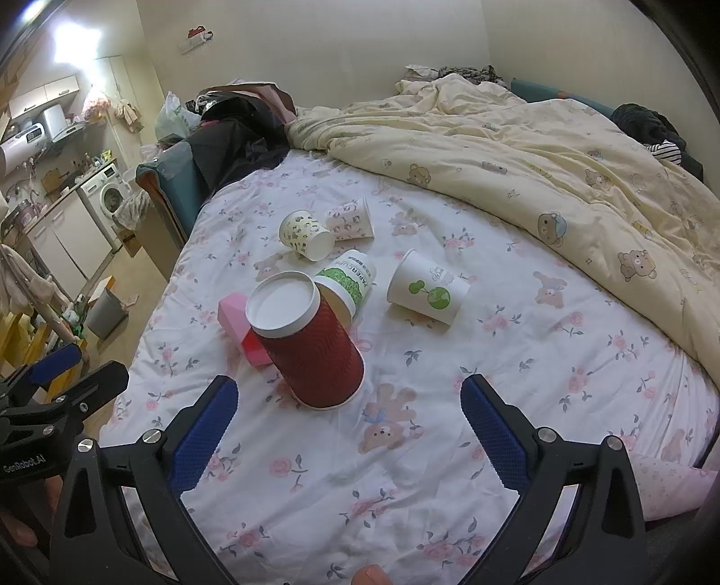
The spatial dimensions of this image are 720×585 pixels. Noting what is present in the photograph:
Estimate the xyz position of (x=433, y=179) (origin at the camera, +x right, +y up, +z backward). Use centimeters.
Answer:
(16.2, 23.0, -48.3)

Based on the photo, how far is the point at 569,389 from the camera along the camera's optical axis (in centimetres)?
20.2

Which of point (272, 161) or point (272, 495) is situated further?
point (272, 161)

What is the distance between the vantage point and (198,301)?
0.41m

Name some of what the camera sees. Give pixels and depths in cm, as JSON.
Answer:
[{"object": "red ribbed cup", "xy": [311, 356], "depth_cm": 21.3}, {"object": "cream bear-print duvet", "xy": [563, 149], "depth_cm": 42.7}, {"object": "green-print cup", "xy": [349, 281], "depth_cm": 31.0}, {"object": "pink cup", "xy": [236, 322], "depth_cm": 29.2}]

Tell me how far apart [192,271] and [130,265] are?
1913 mm

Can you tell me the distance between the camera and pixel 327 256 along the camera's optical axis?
0.44 m

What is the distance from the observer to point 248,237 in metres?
0.51

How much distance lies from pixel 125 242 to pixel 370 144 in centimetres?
104.4

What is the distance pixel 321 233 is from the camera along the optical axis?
40.4 cm

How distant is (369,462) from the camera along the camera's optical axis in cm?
21.2

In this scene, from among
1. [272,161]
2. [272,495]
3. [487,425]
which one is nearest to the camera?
[487,425]

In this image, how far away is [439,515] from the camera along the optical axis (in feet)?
0.53

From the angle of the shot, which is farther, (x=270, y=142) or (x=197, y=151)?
(x=270, y=142)

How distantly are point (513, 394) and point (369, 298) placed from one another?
21.0cm

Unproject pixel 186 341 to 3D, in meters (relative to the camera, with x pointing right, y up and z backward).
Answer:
(-0.236, -0.061, -0.352)

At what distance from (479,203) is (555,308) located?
0.23 m

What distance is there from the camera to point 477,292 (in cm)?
32.6
